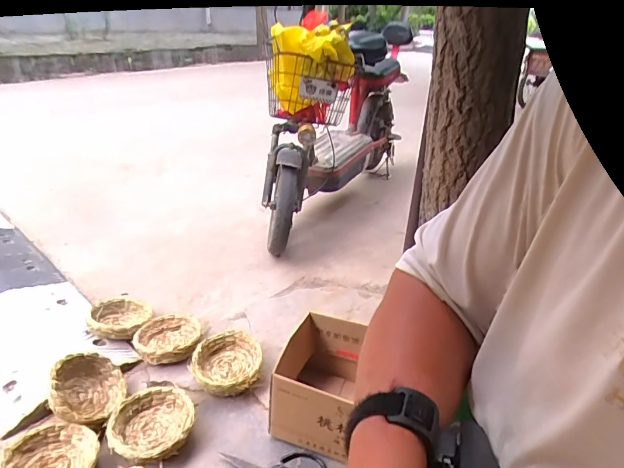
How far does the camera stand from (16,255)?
1.64 meters

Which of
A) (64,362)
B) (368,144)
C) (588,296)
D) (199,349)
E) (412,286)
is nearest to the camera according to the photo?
(588,296)

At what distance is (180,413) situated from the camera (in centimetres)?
101.4

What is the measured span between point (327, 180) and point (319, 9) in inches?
26.77

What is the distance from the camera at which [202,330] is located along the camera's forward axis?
1.30 m

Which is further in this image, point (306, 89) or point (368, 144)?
point (368, 144)

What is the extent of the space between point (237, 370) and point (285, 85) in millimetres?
872

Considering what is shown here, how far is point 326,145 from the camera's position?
202.5 centimetres

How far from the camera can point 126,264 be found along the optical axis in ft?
5.45

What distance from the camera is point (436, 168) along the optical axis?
945 mm

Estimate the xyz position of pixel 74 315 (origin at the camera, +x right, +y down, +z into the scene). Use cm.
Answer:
(-74.7, 25.5, 138.6)

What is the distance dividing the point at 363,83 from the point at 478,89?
1441 millimetres

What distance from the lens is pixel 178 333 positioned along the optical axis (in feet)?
4.21

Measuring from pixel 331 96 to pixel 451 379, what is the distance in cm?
120.6

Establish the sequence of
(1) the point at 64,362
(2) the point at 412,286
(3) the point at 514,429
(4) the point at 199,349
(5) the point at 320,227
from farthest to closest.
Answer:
1. (5) the point at 320,227
2. (4) the point at 199,349
3. (1) the point at 64,362
4. (2) the point at 412,286
5. (3) the point at 514,429

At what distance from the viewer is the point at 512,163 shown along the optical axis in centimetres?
32.8

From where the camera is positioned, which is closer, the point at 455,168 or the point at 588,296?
the point at 588,296

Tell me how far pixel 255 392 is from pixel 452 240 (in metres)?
0.87

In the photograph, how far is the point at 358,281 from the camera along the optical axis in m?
1.65

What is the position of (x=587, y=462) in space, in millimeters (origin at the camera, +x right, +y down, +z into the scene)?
(148, 123, 237)

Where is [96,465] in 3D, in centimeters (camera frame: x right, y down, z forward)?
(-43.1, 46.2, 87.9)

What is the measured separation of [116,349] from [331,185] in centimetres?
107.4

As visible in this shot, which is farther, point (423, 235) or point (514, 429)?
point (423, 235)
